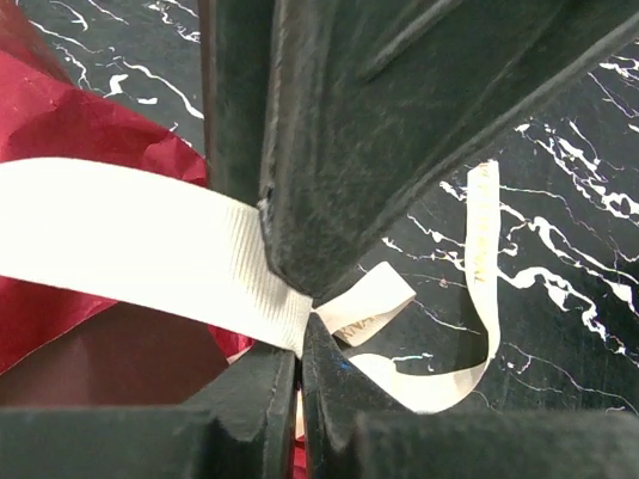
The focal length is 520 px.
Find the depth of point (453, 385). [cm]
30.4cm
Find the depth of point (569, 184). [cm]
40.7cm
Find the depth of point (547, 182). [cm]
39.9cm
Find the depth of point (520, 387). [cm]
32.1cm
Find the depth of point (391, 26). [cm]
6.3cm
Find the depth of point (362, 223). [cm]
8.2cm
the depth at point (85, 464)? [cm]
3.1cm
